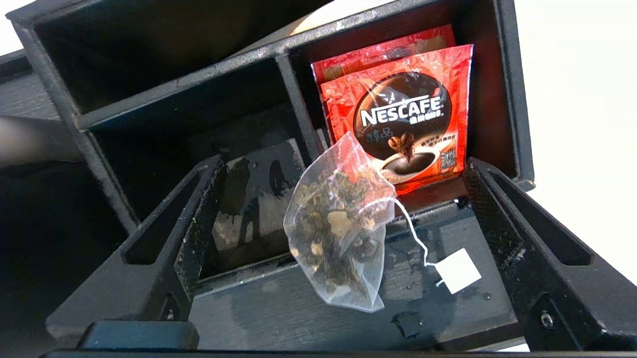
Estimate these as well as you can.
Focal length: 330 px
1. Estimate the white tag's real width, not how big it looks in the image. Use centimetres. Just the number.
2.0
